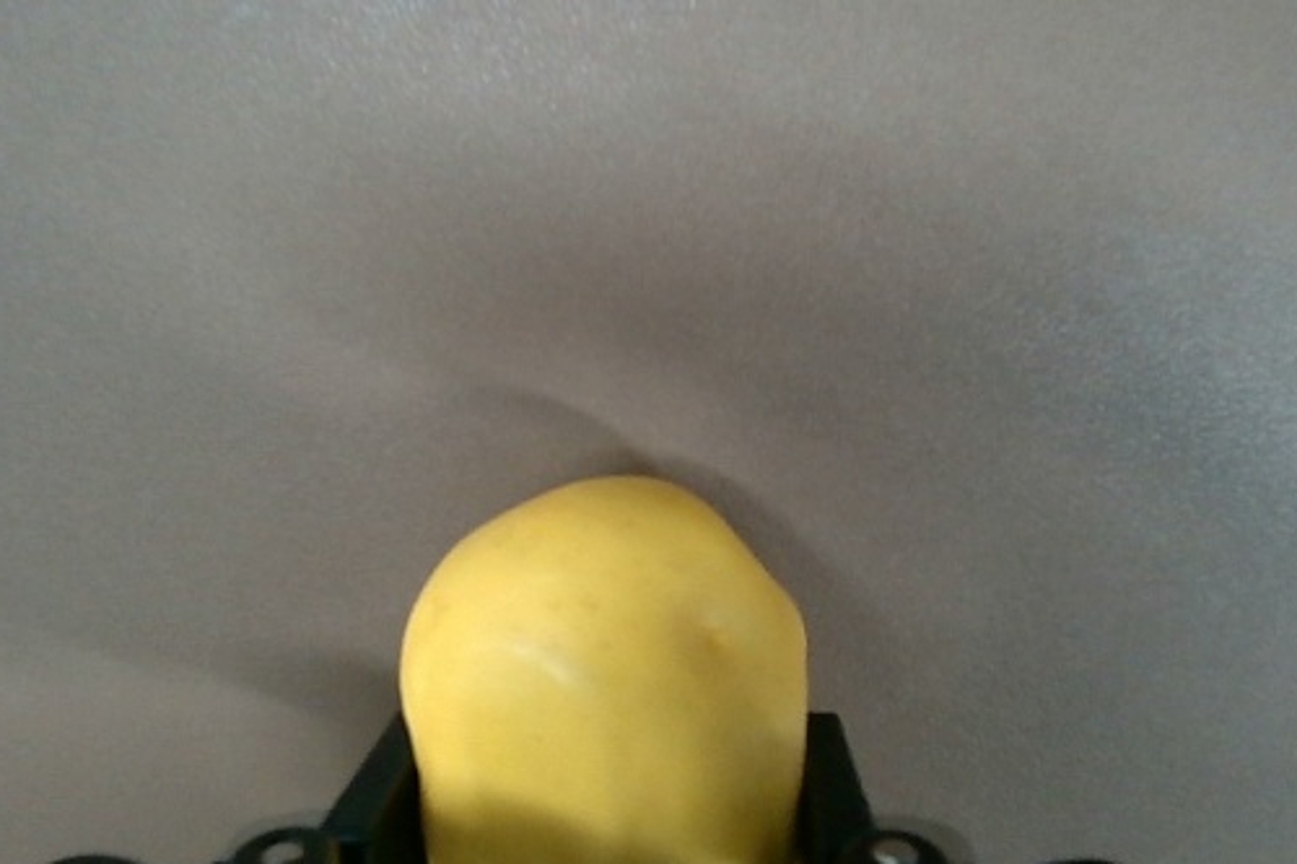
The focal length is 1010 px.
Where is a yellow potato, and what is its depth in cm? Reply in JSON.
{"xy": [605, 649], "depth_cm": 12.4}
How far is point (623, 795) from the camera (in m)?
0.123
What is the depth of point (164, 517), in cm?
15.1
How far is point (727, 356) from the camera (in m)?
0.143
